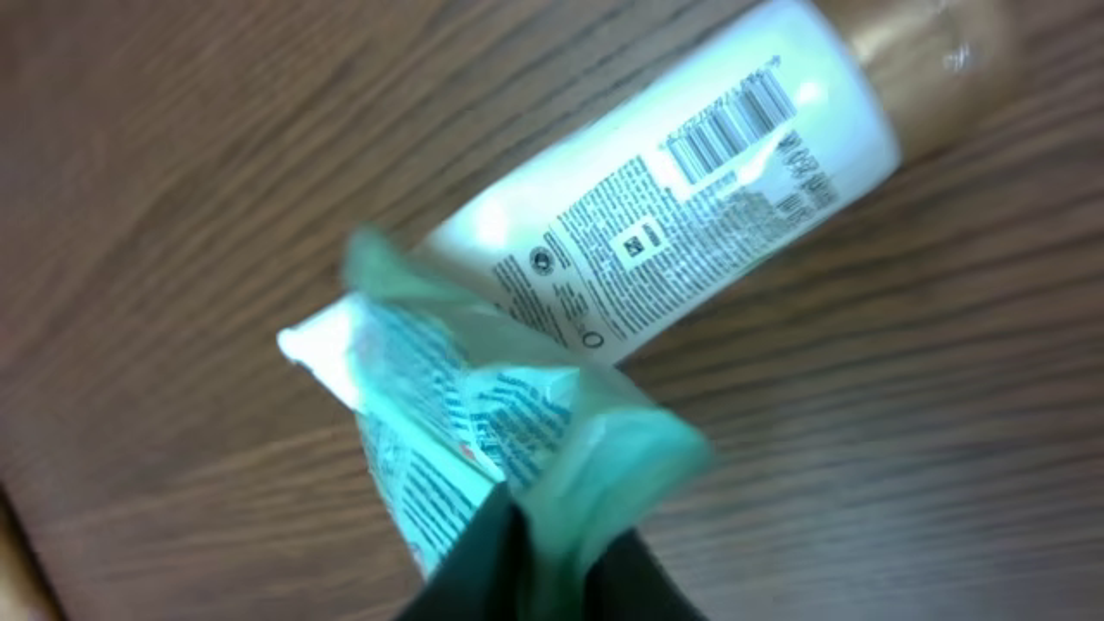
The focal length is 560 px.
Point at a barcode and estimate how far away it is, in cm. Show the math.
Pixel: (752, 109)
Edges: (676, 162), (782, 88)
Apparent size = √((782 - 676)² + (162 - 88)²) = 129 px
Real size ≈ 2.5 cm
Distance = focal length × real size / apparent size = 560 × 2.5 / 129 = 10.9 cm
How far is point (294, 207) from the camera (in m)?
0.216
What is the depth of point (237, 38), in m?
0.207
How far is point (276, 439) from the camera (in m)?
0.250
